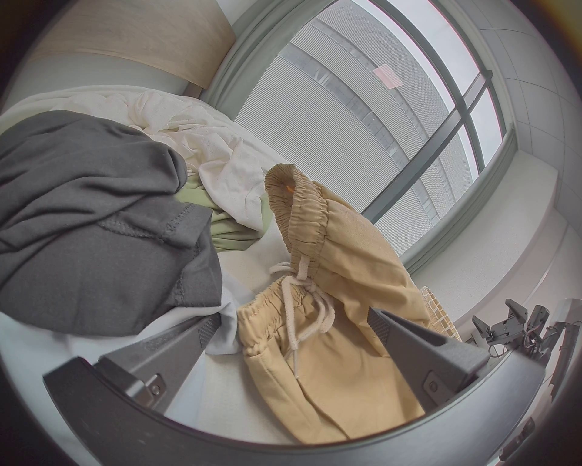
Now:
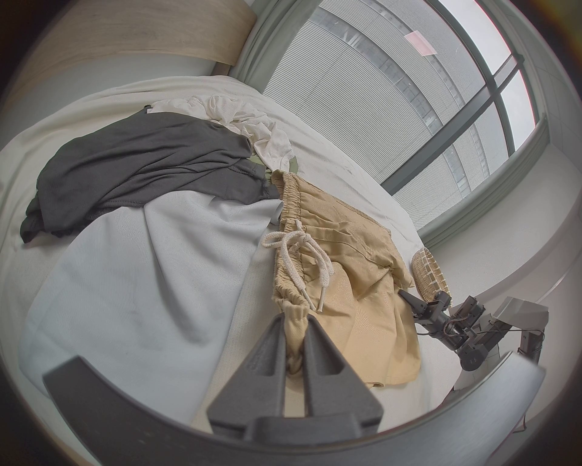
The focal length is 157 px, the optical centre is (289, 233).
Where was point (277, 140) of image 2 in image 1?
[242, 164]
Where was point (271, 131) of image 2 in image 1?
[233, 149]
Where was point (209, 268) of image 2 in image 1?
out of view
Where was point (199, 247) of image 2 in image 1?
out of view
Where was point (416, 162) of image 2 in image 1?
[389, 194]
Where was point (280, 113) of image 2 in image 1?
[250, 142]
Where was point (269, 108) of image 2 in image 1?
[237, 135]
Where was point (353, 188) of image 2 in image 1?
hidden
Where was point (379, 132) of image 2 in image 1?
[352, 166]
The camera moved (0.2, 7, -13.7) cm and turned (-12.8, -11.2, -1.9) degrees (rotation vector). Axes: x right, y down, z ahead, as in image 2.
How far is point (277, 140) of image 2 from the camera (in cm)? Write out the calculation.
In image 1: (242, 164)
Lens distortion: too large to triangulate
Depth by eye: about 32.9 cm
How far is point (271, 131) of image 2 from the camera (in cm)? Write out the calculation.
In image 1: (233, 149)
Lens distortion: too large to triangulate
Depth by eye: about 32.4 cm
